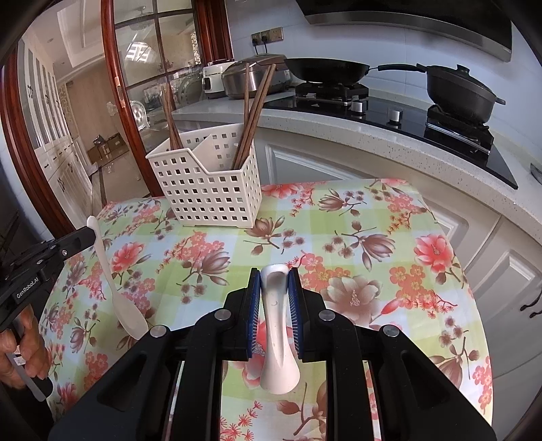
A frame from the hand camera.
Looking at the surface at (218, 189) and the surface at (269, 123), the one further back is the surface at (269, 123).
The distance from the camera to the surface at (191, 104) is 107.3 cm.
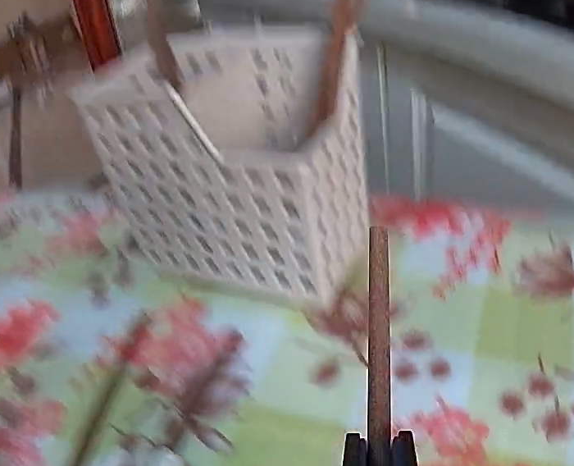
Looking at the surface at (363, 301) and the surface at (419, 399), the one further back is the surface at (363, 301).
The distance from the camera to the surface at (279, 124) is 31.9 cm.
